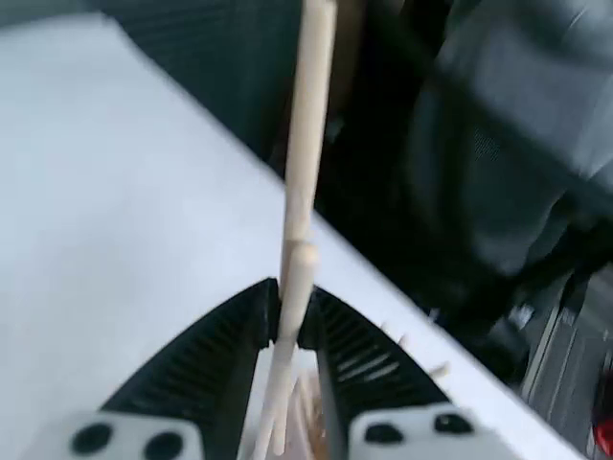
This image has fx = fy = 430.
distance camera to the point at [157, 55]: 80.4 cm
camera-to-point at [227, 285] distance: 44.8 cm
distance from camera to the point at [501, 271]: 65.2 cm
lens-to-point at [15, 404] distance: 33.5 cm
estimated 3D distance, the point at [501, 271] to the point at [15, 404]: 61.2 cm
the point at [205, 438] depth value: 7.7 cm
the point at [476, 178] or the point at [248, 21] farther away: The point at [248, 21]
